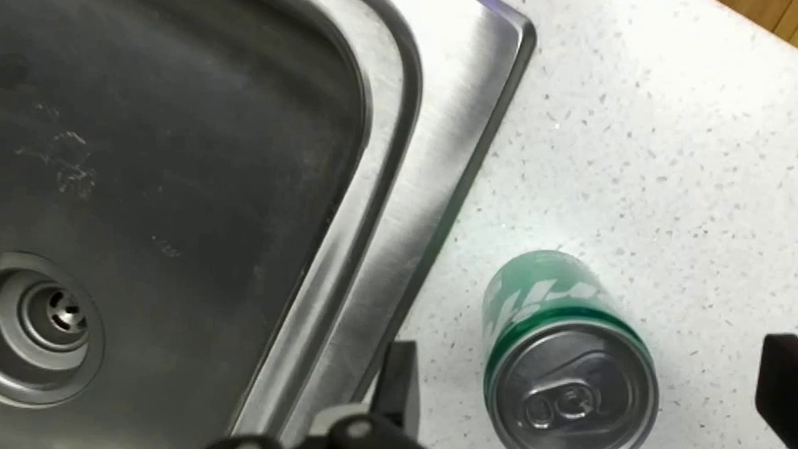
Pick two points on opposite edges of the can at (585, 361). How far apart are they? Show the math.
True size ≈ 5.5 cm
Endpoints: (486, 363), (652, 361)
Size in pixels = √((652 - 486)² + (363 - 361)²) = 166 px
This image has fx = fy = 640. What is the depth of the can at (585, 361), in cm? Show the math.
Distance = focal length × true size / size in pixels = 640 × 5.5 / 166 = 21.2 cm
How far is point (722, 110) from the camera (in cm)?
29.2
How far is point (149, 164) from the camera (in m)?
0.41
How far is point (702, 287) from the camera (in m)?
0.32
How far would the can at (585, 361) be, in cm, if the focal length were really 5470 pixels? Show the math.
Distance = focal length × true size / size in pixels = 5470 × 5.5 / 166 = 181.2 cm
